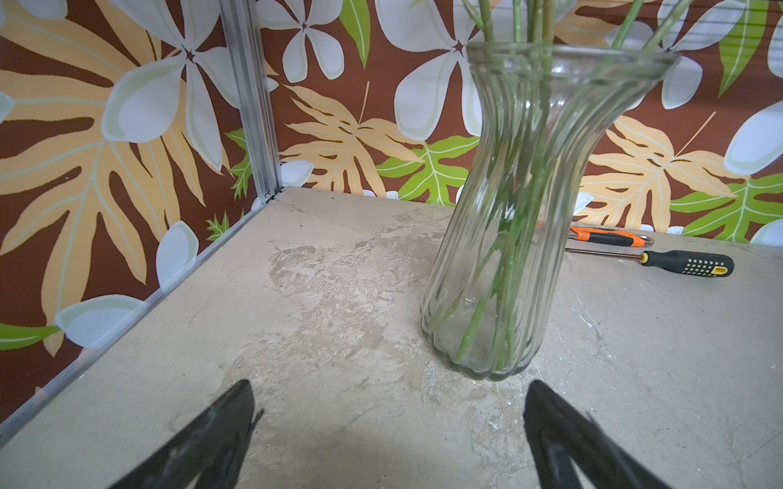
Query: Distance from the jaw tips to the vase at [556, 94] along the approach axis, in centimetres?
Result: 8.0 centimetres.
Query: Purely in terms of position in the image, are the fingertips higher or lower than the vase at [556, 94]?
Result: Lower.
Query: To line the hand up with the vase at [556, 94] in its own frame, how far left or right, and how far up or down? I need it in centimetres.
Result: 7.7 centimetres right / 8.8 centimetres up.
